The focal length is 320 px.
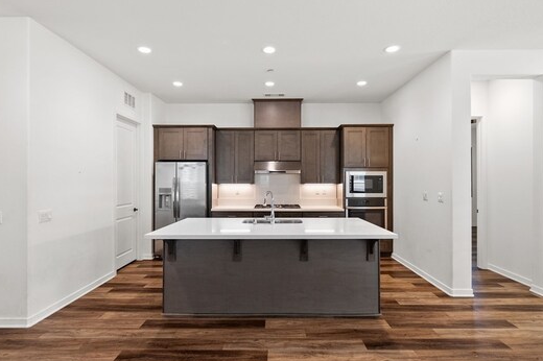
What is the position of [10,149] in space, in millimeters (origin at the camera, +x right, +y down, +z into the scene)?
(-2515, -298, 3100)

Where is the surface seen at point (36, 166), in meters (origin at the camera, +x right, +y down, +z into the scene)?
(-2.35, -0.14, 3.20)

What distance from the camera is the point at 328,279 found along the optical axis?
3.35 meters

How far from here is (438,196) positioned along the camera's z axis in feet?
13.9

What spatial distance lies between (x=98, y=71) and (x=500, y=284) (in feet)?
20.2

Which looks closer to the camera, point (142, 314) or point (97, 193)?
point (142, 314)

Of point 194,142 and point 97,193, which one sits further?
point 194,142

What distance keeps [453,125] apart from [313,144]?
2.79 m

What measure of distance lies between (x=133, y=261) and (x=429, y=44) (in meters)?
5.55

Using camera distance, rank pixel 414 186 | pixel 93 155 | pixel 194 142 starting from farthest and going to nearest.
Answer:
pixel 194 142 → pixel 414 186 → pixel 93 155

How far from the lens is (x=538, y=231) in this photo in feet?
13.3

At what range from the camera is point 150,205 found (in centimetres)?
583

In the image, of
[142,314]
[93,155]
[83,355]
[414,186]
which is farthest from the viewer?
[414,186]

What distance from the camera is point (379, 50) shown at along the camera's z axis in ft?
12.9

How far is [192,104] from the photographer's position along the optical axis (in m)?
6.63

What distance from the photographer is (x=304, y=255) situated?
3.34 m

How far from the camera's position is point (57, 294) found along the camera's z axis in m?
3.51

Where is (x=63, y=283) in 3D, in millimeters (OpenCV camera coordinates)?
(-2329, 1150, 3602)

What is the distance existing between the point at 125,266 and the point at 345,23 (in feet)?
15.9

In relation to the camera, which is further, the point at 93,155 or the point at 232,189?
the point at 232,189

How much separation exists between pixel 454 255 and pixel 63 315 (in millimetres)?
4433

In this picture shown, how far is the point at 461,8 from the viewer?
296 cm

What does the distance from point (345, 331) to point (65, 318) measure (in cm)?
280
